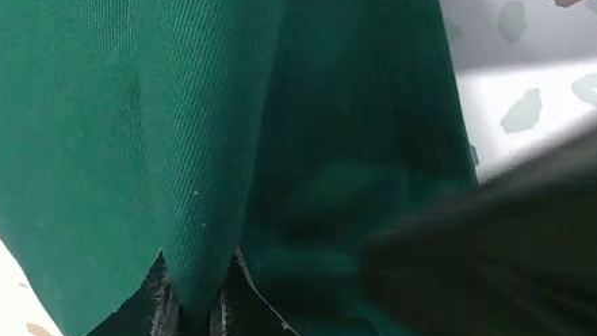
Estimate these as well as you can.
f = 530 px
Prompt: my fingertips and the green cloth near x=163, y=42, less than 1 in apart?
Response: No.

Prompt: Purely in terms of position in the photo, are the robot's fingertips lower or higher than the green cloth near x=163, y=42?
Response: Lower.

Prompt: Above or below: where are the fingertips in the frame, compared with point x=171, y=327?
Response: Above.

